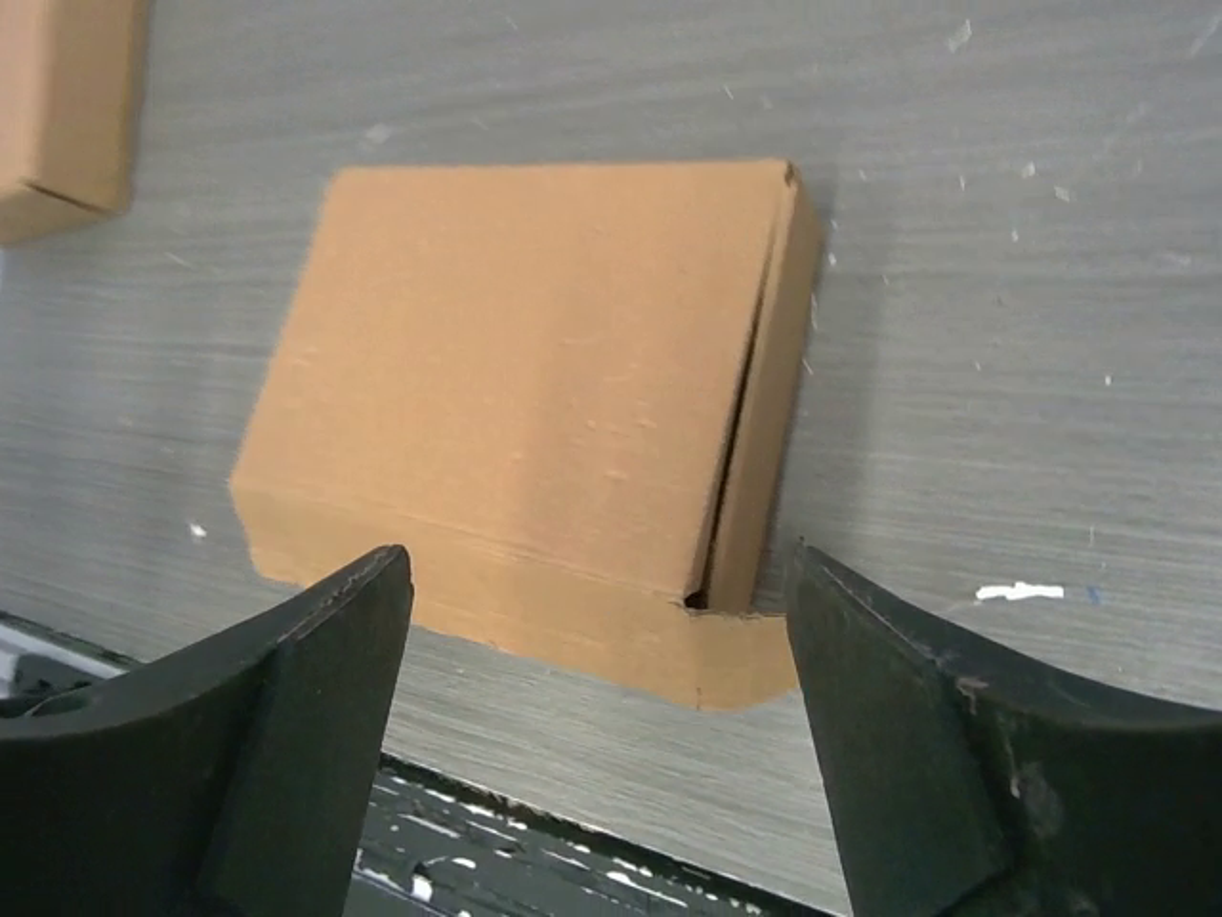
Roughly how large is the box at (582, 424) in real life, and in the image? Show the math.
Physical span: about 26.4 cm
Opposite edges: (256, 407), (783, 436)
Apparent span = sqrt((783 - 256)^2 + (436 - 407)^2) = 528 px
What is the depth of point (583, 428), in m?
0.309
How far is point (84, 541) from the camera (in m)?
0.571
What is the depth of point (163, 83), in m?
0.586
